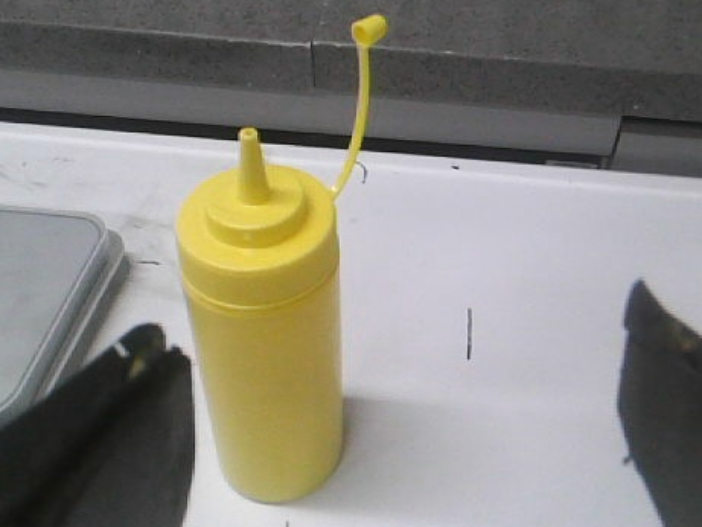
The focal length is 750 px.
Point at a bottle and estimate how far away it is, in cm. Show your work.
Location: (256, 229)
Edge pixels: (179, 243), (338, 260)
Apparent span = √((338 - 179)² + (260 - 243)²) = 160 px
Real span ≈ 6.0 cm
Depth = focal length · real span / apparent span = 750 · 6.0 / 160 = 28.1 cm
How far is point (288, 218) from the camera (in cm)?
27.0
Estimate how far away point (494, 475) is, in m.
0.374
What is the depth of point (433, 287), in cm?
46.9
